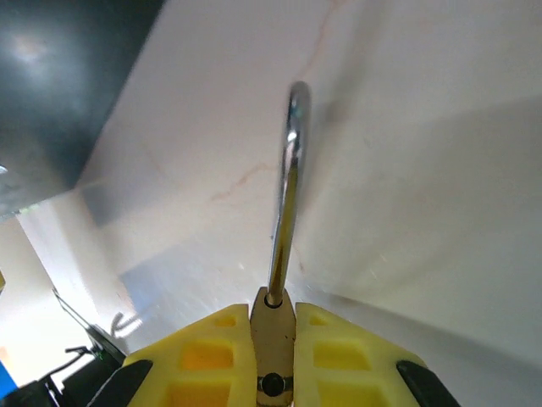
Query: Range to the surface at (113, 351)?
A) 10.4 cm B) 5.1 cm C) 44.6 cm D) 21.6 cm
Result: C
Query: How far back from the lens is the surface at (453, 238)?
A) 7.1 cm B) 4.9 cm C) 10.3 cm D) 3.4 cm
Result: A
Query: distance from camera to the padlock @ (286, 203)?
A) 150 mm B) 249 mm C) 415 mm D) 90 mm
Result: D
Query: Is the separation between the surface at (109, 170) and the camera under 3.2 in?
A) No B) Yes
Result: A
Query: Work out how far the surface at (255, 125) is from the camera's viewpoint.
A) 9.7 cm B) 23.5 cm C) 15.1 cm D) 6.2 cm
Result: A
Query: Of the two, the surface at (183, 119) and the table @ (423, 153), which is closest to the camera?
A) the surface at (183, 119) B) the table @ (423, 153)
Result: B
